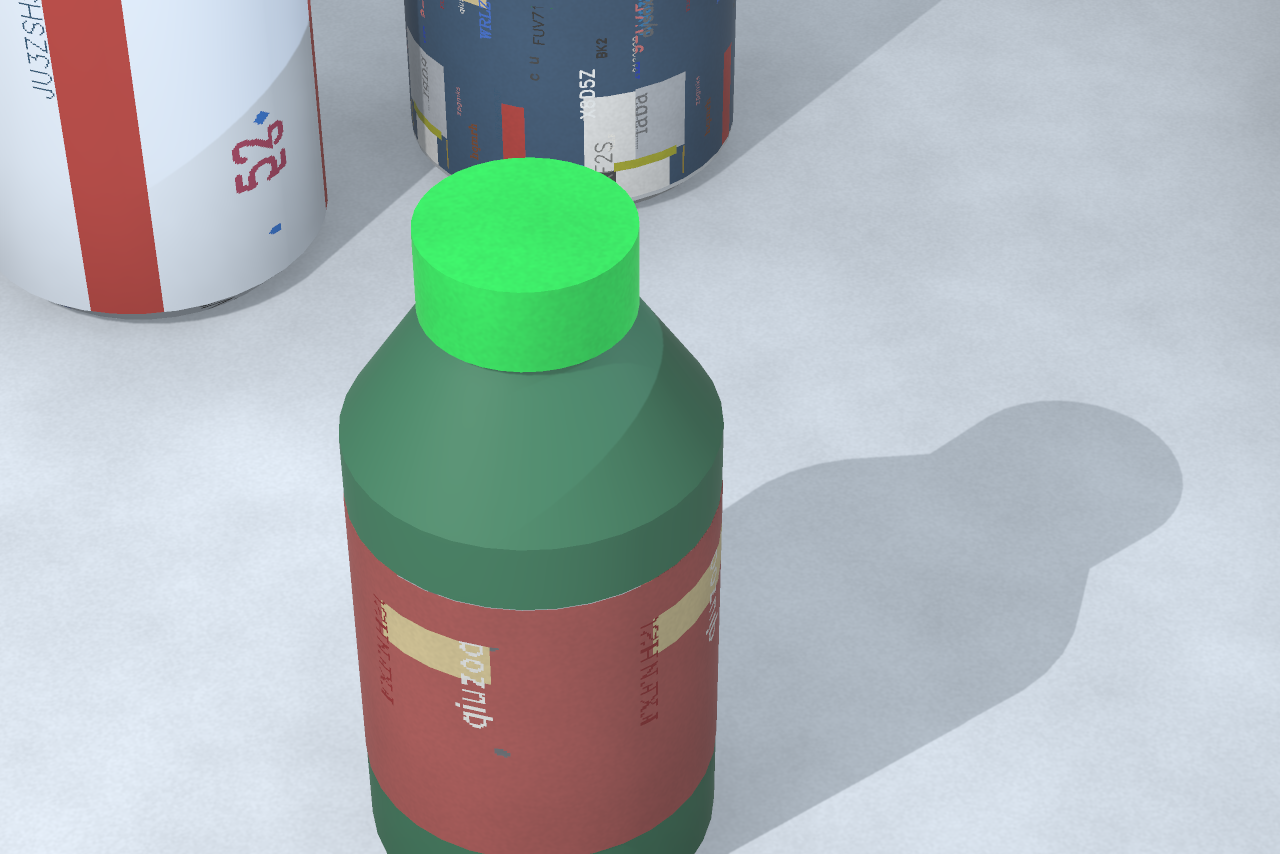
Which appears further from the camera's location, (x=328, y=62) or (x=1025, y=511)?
(x=328, y=62)

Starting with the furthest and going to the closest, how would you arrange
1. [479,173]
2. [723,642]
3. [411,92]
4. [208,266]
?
[411,92], [208,266], [723,642], [479,173]

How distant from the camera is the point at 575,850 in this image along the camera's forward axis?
16.00 inches

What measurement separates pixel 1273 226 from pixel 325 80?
19.9 centimetres

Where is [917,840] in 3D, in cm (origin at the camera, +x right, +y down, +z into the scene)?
(4.3, 6.4, 42.9)

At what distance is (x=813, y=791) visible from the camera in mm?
437

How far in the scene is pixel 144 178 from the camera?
0.50m

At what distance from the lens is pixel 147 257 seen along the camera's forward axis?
51.2 cm

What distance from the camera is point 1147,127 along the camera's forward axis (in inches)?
22.75

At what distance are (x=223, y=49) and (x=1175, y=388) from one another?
183 mm

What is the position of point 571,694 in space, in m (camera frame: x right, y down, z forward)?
(-0.009, 0.037, 0.385)

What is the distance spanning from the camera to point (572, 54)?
526mm

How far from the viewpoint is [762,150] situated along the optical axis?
571mm

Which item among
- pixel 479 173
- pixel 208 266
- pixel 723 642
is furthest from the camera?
pixel 208 266

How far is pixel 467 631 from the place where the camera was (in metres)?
0.38

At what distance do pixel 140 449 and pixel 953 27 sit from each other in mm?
211

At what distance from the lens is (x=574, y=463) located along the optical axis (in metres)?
0.37

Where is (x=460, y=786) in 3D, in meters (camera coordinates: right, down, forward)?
(-0.026, 0.051, 0.400)

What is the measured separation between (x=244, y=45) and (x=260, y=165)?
0.03m

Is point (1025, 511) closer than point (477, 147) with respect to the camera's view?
Yes

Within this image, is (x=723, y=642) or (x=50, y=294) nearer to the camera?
(x=723, y=642)

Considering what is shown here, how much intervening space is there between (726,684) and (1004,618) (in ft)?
0.16

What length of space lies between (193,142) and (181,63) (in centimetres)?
1.7
